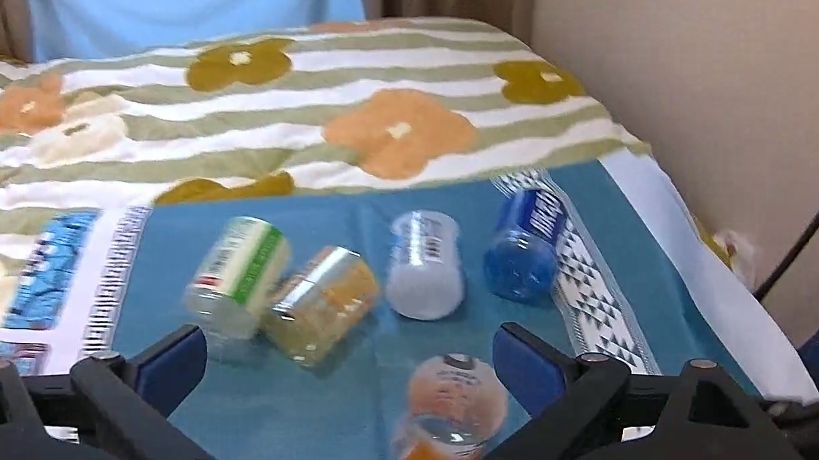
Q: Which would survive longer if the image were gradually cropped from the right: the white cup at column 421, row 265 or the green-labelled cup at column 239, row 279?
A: the green-labelled cup
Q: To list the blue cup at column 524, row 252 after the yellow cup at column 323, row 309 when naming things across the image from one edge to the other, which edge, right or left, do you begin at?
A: left
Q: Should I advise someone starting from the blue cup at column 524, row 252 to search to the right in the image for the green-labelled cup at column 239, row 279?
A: no
